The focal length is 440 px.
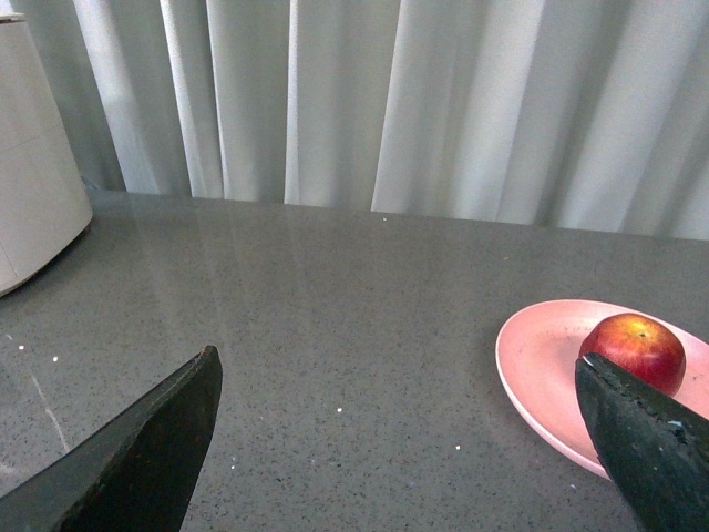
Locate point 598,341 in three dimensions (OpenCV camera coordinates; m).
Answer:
(0.213, 0.060, 0.382)

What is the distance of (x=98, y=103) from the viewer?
0.749m

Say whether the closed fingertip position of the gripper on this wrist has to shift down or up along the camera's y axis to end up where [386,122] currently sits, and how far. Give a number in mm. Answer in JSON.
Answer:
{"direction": "up", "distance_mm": 242}

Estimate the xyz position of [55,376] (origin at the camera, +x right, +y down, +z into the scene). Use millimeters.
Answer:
(-288, 100, 423)

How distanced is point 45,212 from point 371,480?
1.699ft

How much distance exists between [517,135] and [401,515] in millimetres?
540

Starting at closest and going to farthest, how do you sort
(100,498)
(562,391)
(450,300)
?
(100,498)
(562,391)
(450,300)

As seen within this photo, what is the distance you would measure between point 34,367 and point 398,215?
0.534 metres

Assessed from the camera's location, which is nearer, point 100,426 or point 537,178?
point 100,426

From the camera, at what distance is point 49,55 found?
698 millimetres

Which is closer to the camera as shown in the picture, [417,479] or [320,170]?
[417,479]

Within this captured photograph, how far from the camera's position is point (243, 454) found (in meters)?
0.349

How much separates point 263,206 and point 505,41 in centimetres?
45.0

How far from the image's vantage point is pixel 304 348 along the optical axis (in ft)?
1.497

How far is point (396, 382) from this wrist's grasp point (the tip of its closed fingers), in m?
0.326

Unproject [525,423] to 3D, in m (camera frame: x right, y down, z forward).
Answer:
(0.147, 0.129, 0.376)

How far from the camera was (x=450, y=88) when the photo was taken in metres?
0.639

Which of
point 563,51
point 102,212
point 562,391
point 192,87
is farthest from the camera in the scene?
point 102,212

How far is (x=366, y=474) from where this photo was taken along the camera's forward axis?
33.6cm

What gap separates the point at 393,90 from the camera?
2.035 feet

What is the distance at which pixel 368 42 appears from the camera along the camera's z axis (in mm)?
622

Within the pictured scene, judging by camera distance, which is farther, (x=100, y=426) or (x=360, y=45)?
(x=360, y=45)

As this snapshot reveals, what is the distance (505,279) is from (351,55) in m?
0.379

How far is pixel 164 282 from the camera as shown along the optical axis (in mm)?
564

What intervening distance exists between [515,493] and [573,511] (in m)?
0.040

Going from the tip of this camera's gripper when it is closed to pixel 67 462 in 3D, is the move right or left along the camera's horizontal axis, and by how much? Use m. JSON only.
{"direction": "left", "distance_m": 0.052}

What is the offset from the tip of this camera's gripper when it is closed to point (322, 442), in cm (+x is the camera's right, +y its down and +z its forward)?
(-3.4, 11.7, 25.8)
